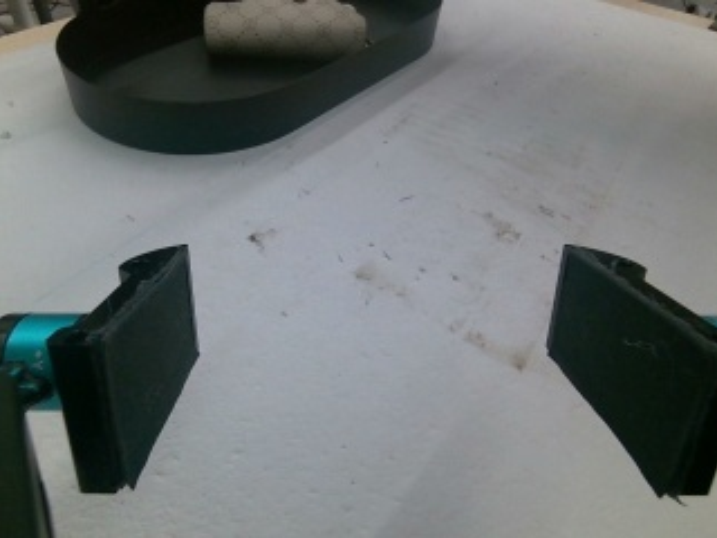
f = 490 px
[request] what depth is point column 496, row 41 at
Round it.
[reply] 41 centimeters.
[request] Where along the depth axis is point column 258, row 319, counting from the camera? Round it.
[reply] It's about 18 centimeters away.
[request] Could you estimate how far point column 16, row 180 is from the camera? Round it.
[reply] Roughly 22 centimeters.
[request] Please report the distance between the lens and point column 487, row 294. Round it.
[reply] Roughly 21 centimeters.
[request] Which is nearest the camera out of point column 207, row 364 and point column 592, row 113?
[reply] Point column 207, row 364 is closer to the camera.
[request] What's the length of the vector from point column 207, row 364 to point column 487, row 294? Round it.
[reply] Around 12 centimeters.
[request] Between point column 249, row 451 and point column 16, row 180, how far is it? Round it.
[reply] Roughly 18 centimeters.
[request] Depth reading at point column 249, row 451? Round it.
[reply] Roughly 14 centimeters from the viewpoint.
